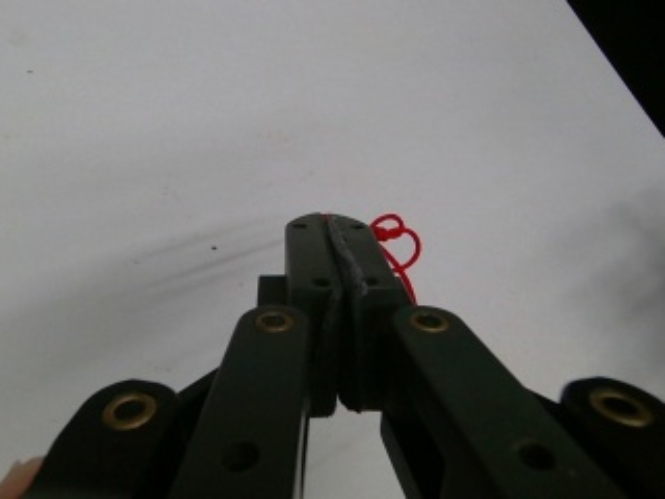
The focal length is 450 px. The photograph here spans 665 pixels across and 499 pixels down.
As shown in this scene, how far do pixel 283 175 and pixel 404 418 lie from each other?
13.4 cm

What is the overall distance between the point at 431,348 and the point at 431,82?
22.7 centimetres

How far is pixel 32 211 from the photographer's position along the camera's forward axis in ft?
0.457

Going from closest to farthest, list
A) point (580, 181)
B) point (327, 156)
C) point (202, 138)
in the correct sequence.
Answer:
1. point (202, 138)
2. point (327, 156)
3. point (580, 181)

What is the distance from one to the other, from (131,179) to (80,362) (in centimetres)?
6.7

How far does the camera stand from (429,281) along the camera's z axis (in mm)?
206

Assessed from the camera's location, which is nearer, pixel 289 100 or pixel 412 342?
pixel 412 342

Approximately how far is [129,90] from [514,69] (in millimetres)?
252

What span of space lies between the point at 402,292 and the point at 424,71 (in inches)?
8.49

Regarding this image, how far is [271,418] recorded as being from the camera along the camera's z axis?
0.181 ft

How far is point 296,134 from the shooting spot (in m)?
0.203

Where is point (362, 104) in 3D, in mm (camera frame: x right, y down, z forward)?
(15, -73, 230)

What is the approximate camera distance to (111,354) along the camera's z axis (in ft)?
0.444

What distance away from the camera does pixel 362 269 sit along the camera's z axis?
0.295ft

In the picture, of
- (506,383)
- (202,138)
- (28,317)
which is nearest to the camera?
(506,383)

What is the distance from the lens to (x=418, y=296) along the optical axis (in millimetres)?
200

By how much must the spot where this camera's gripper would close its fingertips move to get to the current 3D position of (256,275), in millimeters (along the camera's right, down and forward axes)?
(-28, 2, 54)

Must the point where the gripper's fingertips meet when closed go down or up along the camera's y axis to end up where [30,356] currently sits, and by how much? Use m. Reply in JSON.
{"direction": "down", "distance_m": 0.024}

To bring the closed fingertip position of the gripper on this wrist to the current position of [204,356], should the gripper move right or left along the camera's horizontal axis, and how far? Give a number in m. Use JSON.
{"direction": "left", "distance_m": 0.043}

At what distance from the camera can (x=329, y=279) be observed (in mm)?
88

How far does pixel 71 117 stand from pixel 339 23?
15.4cm

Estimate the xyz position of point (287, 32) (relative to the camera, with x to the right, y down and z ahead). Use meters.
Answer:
(-0.023, -0.110, 0.226)

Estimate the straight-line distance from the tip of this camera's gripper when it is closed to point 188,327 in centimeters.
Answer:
6.3

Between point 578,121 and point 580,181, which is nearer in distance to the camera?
point 580,181

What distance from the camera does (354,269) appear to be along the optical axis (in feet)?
0.295

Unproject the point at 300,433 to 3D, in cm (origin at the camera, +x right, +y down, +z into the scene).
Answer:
(-0.4, 2.2, 5.4)

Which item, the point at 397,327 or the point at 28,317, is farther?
the point at 28,317
